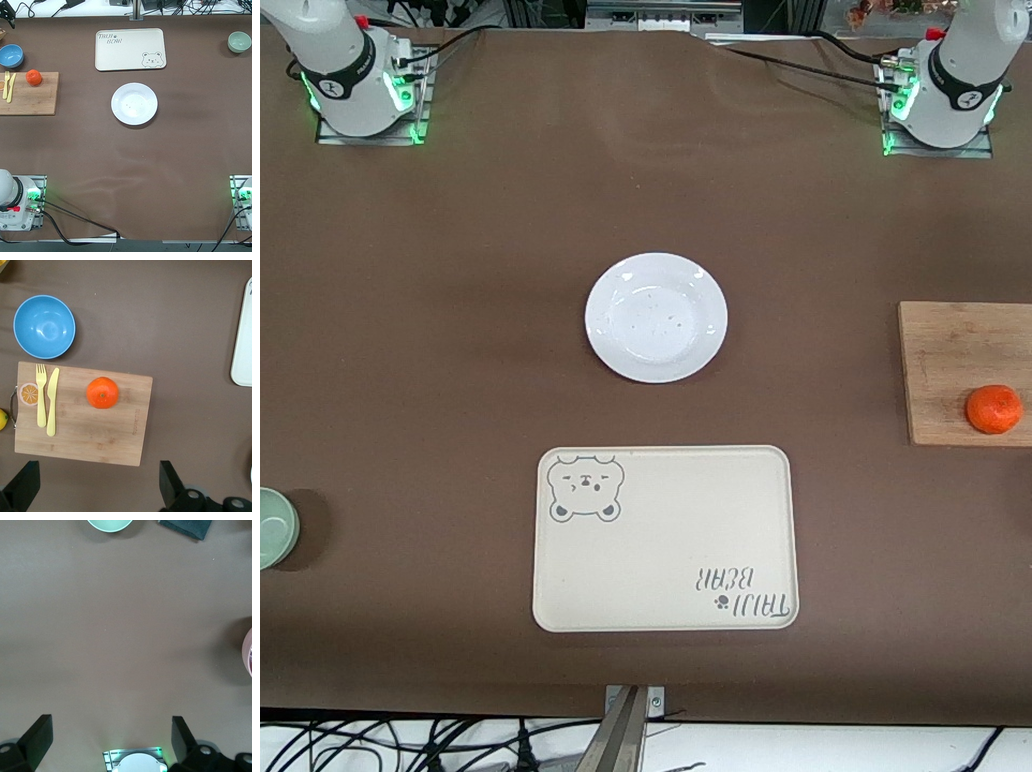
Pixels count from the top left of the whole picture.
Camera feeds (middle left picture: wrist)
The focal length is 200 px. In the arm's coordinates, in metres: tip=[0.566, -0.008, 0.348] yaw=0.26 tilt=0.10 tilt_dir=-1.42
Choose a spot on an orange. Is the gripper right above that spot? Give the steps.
Orange: at (102, 392)
Where the gripper would land: (109, 392)
Error right in the picture ≈ -0.016 m
Error up in the picture ≈ 0.000 m
Picture right, in the arm's axes = (cos(yaw), sin(yaw)) = (cos(0.26), sin(0.26)) = (0.966, 0.257)
Picture up, in the arm's axes = (-sin(yaw), cos(yaw)) = (-0.257, 0.966)
Move = error right × picture right + error up × picture up = -0.016 × (0.966, 0.257) + 0.000 × (-0.257, 0.966) = (-0.015, -0.004) m
Target = tip + move = (0.566, -0.008) + (-0.015, -0.004) = (0.551, -0.012) m
Length of the move = √((-0.015)² + (-0.004)²) = 0.016 m
Lined up (within 0.02 m)? 0.016 < 0.02, so yes
